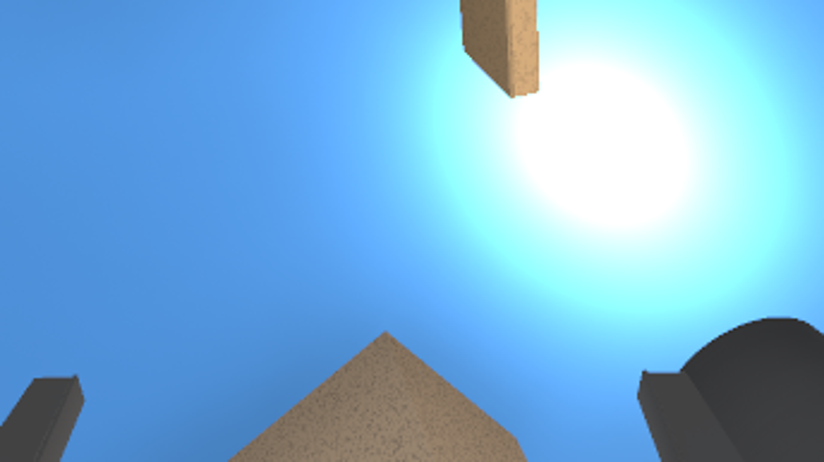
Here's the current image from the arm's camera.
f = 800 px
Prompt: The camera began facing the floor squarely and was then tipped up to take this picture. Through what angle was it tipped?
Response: 35°

